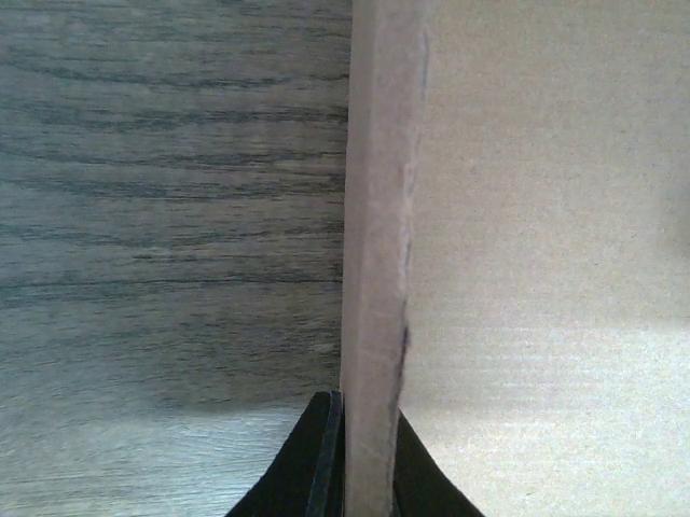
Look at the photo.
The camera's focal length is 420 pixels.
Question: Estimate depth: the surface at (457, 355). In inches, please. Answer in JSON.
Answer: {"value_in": 4.5}

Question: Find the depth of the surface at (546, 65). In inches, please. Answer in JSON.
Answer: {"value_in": 4.1}

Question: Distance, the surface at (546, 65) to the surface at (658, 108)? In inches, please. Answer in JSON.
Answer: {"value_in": 1.4}

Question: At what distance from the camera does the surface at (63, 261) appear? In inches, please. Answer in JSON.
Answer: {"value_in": 4.2}

